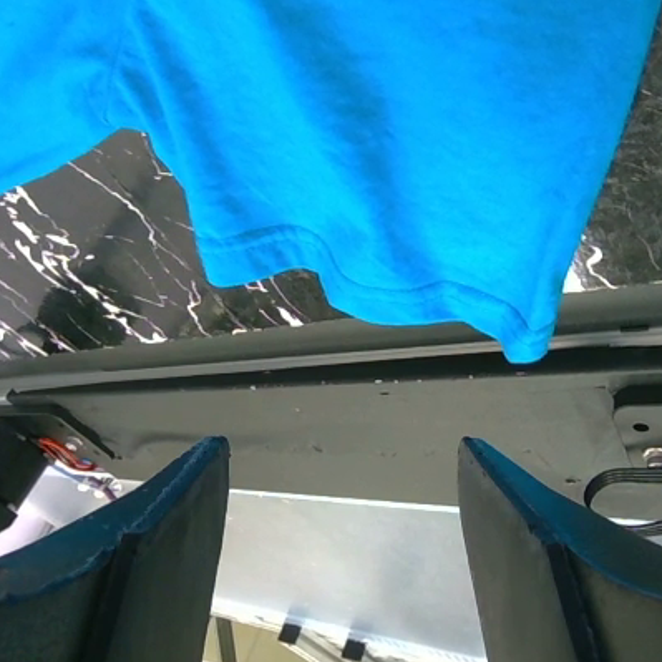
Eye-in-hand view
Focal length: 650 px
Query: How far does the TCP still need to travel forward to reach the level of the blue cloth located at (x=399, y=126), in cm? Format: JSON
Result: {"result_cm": 10.0}
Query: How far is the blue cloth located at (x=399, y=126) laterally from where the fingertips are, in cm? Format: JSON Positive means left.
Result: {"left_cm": -1.7}
